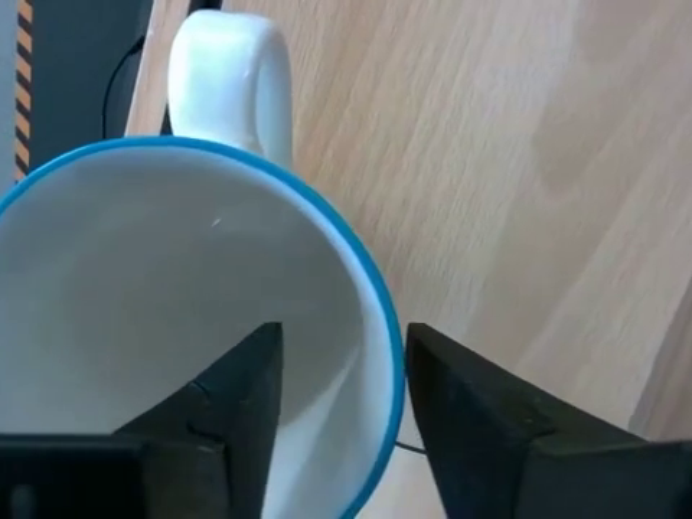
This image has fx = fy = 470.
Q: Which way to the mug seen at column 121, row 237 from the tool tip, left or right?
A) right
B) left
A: B) left
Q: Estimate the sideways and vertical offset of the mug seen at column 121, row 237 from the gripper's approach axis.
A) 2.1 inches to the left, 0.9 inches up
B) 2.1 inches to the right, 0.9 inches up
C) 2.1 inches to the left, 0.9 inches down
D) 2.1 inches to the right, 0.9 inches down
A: A) 2.1 inches to the left, 0.9 inches up
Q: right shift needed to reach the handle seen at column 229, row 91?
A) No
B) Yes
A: A) No
